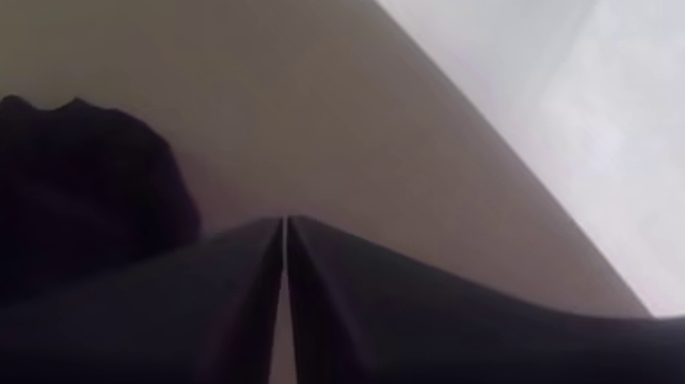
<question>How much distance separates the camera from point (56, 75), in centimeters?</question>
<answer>41.0</answer>
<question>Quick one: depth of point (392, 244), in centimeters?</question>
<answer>40.3</answer>
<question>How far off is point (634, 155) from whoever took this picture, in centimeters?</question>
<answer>58.0</answer>
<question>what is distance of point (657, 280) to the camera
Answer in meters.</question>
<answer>0.594</answer>
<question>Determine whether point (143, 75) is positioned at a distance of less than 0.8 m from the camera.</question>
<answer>Yes.</answer>
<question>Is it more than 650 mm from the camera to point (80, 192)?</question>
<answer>No.</answer>
